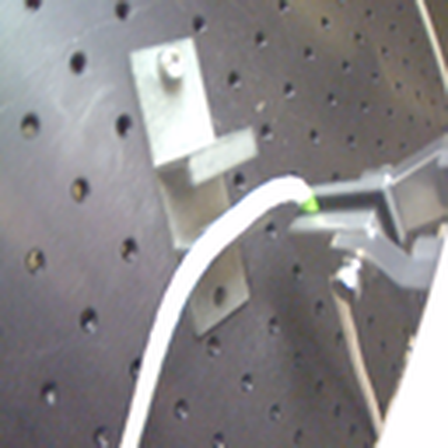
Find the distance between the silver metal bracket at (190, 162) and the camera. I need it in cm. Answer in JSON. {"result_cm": 11.3}
